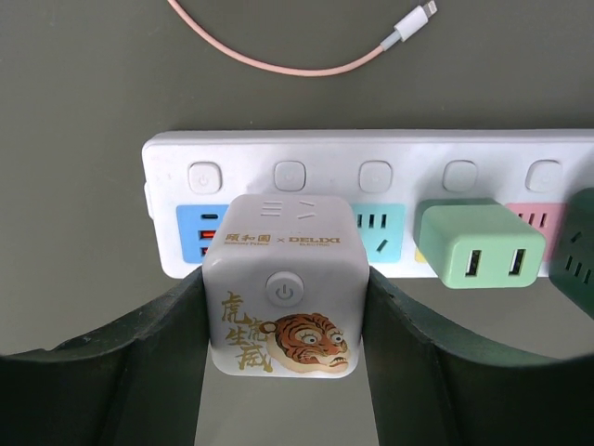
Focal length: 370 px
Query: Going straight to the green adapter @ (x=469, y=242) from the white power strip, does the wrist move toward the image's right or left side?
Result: right
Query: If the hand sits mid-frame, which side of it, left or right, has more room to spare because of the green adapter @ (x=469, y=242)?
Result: left
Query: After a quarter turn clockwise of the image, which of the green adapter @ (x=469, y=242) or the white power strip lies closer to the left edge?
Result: the green adapter
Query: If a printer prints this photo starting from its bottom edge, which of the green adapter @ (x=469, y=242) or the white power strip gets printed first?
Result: the green adapter
